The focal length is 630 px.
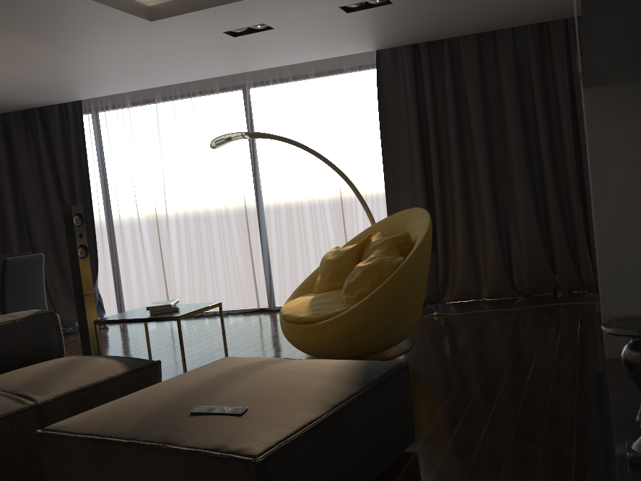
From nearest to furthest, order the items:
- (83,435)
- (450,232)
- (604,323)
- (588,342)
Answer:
(604,323) → (83,435) → (588,342) → (450,232)

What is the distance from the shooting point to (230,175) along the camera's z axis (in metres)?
7.07

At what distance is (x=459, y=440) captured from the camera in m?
2.76

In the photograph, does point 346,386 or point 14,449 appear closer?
point 346,386

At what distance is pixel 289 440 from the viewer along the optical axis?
6.58 feet

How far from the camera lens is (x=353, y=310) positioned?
393cm

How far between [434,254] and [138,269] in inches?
137

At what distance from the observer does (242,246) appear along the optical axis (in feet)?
23.4

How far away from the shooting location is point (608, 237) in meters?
2.58

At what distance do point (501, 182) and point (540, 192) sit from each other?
0.38 meters

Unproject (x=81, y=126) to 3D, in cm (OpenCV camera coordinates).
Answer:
(-268, -130, 744)

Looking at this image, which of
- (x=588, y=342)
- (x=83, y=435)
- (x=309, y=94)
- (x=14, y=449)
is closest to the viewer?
(x=83, y=435)

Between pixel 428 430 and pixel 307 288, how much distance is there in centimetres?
239

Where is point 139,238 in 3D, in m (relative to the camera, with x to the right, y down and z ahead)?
(-2.07, -0.02, 7.52)

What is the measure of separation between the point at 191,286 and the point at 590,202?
14.3 feet

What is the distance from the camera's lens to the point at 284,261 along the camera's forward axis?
695 centimetres

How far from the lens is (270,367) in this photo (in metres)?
2.71

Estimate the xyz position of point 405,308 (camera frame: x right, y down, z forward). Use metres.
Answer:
(0.55, 0.43, 4.05)

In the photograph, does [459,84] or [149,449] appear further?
[459,84]

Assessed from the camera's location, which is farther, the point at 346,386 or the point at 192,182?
the point at 192,182

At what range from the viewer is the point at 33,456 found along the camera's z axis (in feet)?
9.07

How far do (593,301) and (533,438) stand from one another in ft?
10.3

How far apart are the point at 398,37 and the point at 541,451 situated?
406 cm
